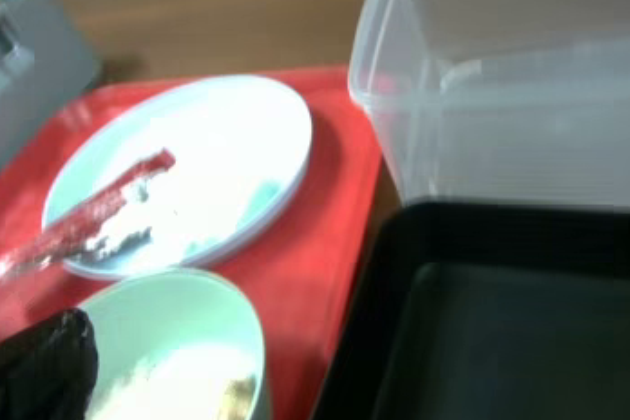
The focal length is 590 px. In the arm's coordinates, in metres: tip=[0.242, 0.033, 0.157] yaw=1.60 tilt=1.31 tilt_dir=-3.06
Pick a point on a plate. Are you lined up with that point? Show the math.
Plate: at (230, 124)
Where the gripper would land, going straight down: below the picture
Offset right in the picture ≈ -0.147 m
Offset up in the picture ≈ 0.284 m
Picture right, in the arm's axes = (cos(yaw), sin(yaw)) = (cos(1.60), sin(1.60)) = (-0.029, 1.000)
Picture up, in the arm's axes = (-sin(yaw), cos(yaw)) = (-1.000, -0.029)
Move = offset right × picture right + offset up × picture up = -0.147 × (-0.029, 1.000) + 0.284 × (-1.000, -0.029) = (-0.280, -0.155) m
Goal = tip + move = (0.242, 0.033) + (-0.280, -0.155) = (-0.038, -0.122) m
Length of the move = √((-0.280)² + (-0.155)²) = 0.320 m
Lined up (within 0.02 m)? 0.320 ≥ 0.02, so no
